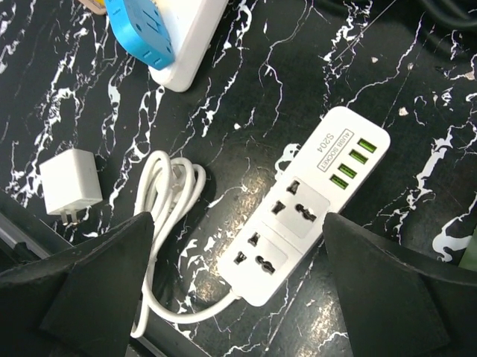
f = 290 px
> If the blue plug were picked up and set down at the white power strip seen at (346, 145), which way would it have moved across the image: left or right?
Right
> Looking at the picture, is the white power strip down or up from the blue plug? Just say which.
Down
> Would the gripper's fingertips pass the blue plug on a forward move of 31 centimeters? (yes/no)
Yes
